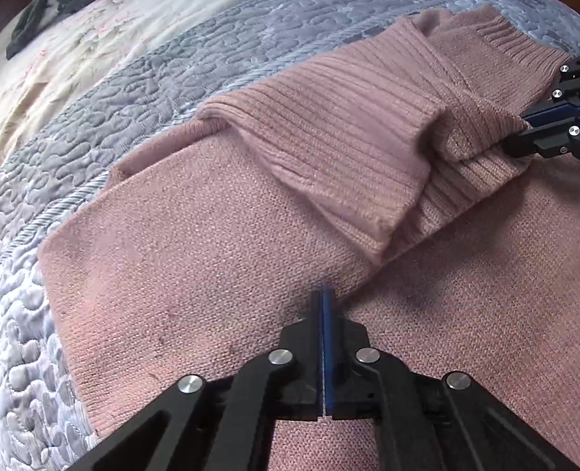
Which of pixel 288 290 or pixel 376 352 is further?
pixel 288 290

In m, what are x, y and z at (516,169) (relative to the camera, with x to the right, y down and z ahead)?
(0.127, -0.037, 0.124)

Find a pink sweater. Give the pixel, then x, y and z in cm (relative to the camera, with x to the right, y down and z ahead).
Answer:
(208,261), at (-4.0, 1.3, 13.7)

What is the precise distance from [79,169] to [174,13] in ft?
0.951

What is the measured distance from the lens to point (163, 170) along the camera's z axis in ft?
0.549

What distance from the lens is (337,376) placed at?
0.075 metres

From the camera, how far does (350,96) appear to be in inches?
5.48

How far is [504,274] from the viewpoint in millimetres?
115

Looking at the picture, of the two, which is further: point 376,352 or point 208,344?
point 208,344

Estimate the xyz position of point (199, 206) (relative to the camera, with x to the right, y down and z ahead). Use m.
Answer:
(-0.050, -0.015, 0.153)

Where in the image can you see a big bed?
(84,58)

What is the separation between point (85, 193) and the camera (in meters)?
0.201

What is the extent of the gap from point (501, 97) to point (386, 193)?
0.435 feet

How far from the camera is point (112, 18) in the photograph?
368 millimetres

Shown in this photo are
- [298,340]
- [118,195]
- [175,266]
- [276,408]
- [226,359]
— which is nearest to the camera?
[276,408]

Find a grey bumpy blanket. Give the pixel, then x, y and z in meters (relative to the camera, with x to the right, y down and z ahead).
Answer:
(208, 43), at (-0.097, -0.211, 0.264)

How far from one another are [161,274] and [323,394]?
102 mm

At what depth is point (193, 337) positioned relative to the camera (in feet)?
0.395

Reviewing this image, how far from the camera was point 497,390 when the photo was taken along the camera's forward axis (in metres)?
0.093

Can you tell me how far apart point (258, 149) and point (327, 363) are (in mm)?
112
